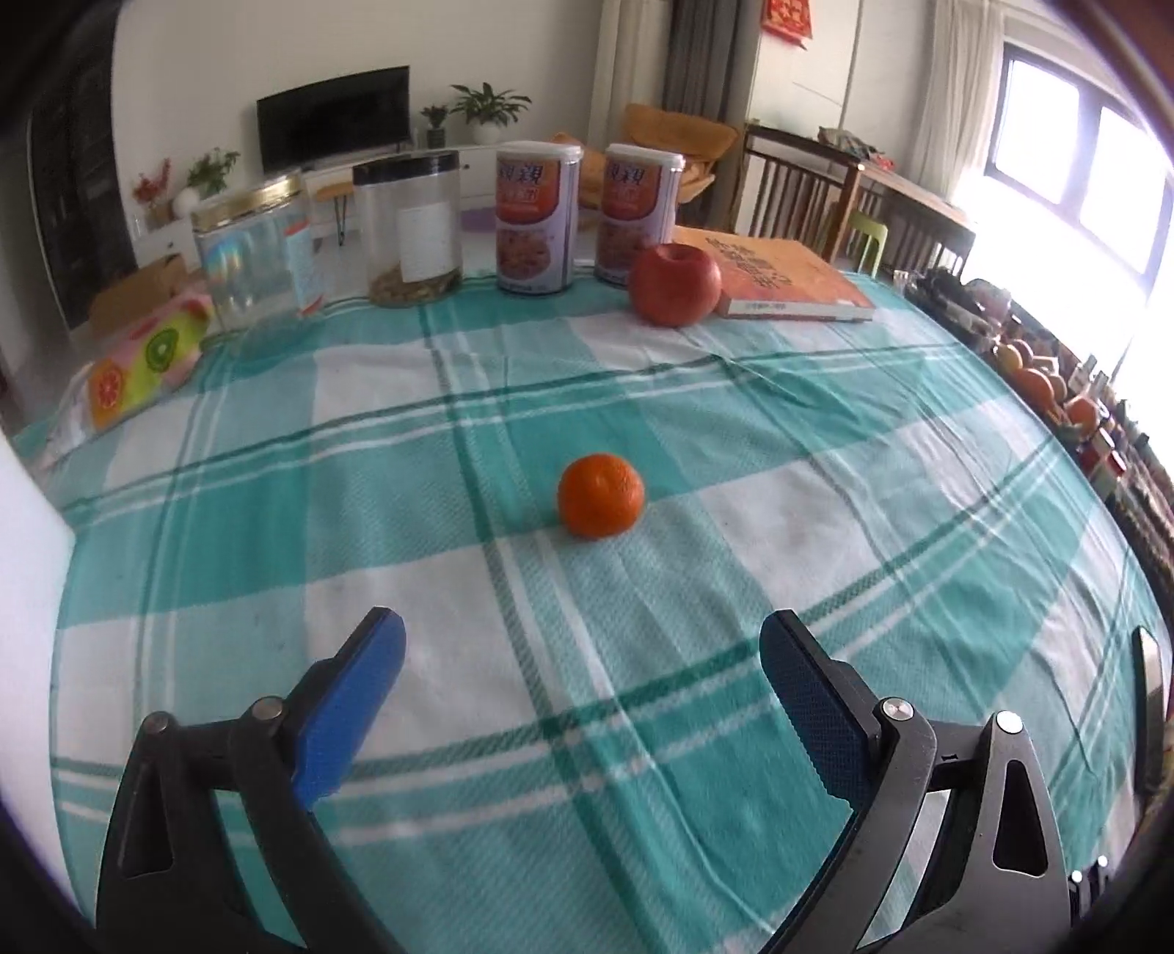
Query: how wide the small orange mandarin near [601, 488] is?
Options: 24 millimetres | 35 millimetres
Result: 35 millimetres
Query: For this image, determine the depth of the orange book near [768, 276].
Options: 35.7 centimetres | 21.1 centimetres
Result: 35.7 centimetres
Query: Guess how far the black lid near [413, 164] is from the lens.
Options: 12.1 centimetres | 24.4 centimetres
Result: 24.4 centimetres
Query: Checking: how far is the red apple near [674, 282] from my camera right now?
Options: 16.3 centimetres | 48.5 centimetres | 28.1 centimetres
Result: 28.1 centimetres
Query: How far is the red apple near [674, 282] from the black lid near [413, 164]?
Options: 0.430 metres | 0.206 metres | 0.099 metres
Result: 0.206 metres
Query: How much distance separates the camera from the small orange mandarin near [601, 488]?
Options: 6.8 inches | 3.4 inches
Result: 6.8 inches
